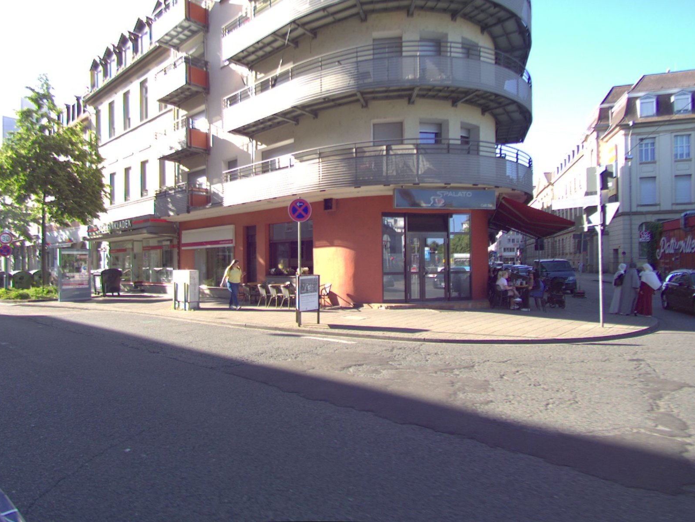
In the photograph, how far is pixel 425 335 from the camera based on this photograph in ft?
33.8

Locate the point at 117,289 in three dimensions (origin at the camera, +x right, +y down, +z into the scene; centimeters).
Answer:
(-1199, 145, 2178)

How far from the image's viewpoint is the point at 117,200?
27.1 m

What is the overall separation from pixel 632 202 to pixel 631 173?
3262 millimetres

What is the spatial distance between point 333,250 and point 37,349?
360 inches

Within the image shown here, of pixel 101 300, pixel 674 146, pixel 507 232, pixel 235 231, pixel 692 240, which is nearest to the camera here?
pixel 235 231

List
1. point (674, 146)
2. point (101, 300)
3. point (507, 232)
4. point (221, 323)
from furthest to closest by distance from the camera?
1. point (674, 146)
2. point (507, 232)
3. point (101, 300)
4. point (221, 323)

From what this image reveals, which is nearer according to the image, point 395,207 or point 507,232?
point 395,207

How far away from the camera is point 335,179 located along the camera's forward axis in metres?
13.5

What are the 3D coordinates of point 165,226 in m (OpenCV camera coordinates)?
(-9.41, -1.74, 21.83)

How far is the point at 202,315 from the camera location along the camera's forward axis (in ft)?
48.1

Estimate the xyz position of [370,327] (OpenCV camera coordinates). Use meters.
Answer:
(0.59, 1.68, 11.40)

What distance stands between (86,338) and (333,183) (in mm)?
7968

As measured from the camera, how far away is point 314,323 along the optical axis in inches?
478

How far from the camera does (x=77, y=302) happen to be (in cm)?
1994

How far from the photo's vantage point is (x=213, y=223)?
65.7ft

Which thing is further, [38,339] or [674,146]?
[674,146]

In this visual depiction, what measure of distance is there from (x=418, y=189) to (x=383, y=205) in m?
1.52

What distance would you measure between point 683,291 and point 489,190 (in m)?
7.05

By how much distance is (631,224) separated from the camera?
5315cm

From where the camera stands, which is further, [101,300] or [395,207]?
[101,300]

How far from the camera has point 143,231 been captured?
71.1 feet

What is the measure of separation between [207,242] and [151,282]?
22.2 ft
